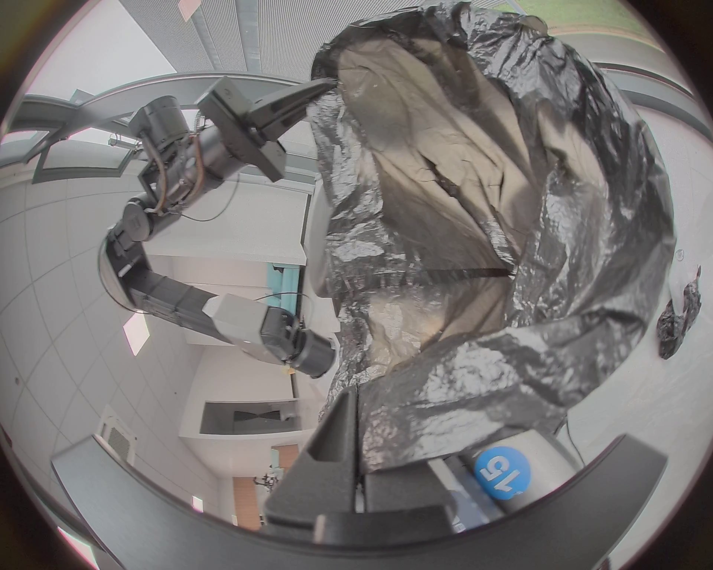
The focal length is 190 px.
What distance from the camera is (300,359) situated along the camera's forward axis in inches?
12.72
